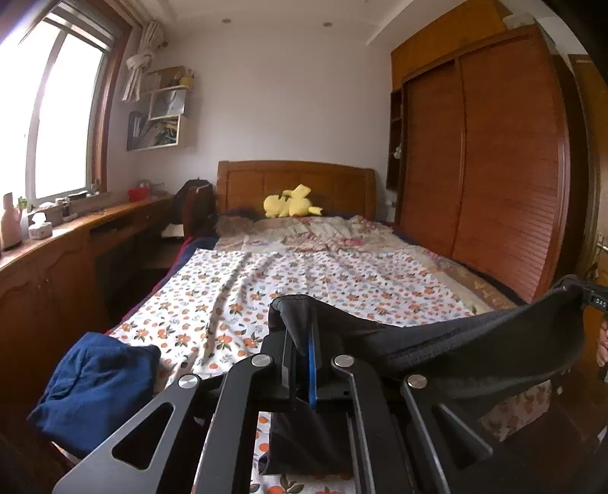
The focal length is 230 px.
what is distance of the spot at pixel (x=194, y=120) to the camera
Maybe 178 cm.
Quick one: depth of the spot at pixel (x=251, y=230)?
169 cm from the camera.
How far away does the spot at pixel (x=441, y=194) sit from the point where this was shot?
Roughly 134 cm.
